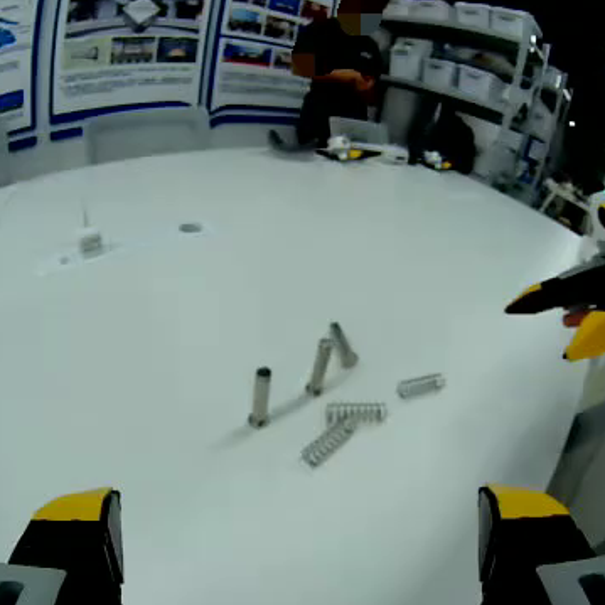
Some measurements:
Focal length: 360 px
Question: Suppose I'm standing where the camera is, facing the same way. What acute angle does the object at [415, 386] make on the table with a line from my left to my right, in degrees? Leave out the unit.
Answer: 22

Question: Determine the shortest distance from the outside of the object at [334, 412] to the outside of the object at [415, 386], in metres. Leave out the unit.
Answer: 0.028

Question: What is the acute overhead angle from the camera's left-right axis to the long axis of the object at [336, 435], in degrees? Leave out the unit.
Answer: 47

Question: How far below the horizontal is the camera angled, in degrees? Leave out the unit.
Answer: 34

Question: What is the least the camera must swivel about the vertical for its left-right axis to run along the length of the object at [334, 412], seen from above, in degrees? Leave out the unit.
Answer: 6

